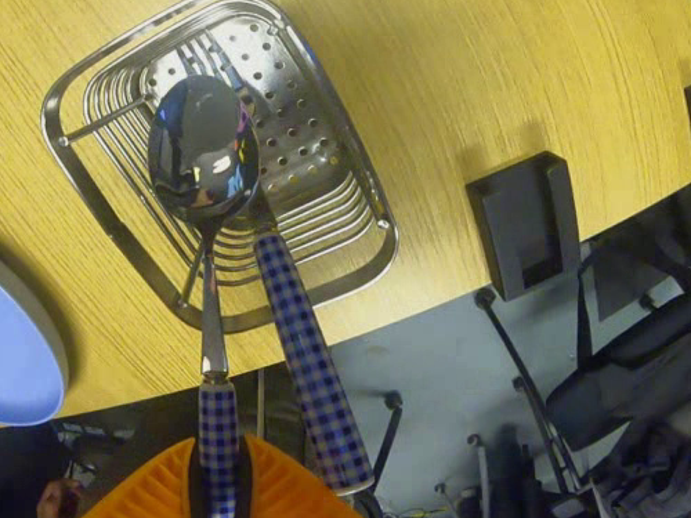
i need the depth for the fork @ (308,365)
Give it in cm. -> 13.4cm
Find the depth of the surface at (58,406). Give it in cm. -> 26.2cm
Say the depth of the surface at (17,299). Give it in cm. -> 21.4cm
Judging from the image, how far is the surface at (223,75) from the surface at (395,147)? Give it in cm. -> 9.2cm
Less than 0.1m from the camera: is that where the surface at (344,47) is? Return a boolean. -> False
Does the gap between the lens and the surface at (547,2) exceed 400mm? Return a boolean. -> False
